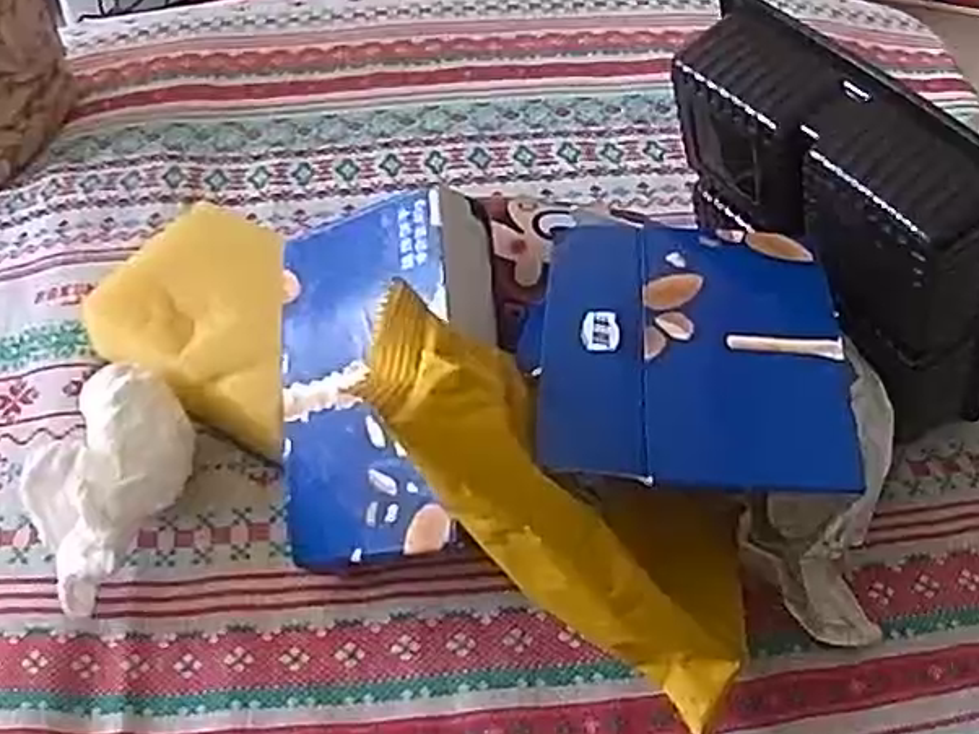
[request] From the point of view of a person staring straight into this camera, is the blue carton at pixel (652, 394) toward their left or right?
[reply] Left.
[request] If I add a logo on one half, which half makes it overlap the part of the yellow snack bag at pixel (643, 578), left or right?
[reply] Right.
[request] With the camera held level facing south, which way from centre lies the yellow snack bag at pixel (643, 578), west or east?
[reply] West.
